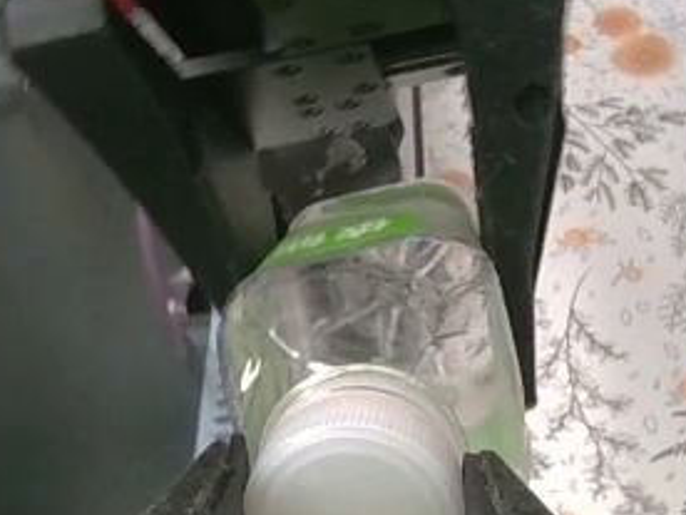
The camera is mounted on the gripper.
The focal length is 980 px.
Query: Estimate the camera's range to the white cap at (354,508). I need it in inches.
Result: It's roughly 5.1 inches from the lens.
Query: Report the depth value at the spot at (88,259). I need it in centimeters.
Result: 66.2 centimeters.
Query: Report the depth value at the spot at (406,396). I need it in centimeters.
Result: Its depth is about 13.9 centimeters.
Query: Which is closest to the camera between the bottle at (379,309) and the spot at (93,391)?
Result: Closer: the bottle at (379,309)
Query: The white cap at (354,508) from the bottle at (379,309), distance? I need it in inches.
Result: Roughly 2.2 inches.
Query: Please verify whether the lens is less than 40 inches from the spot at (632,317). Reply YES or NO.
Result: YES
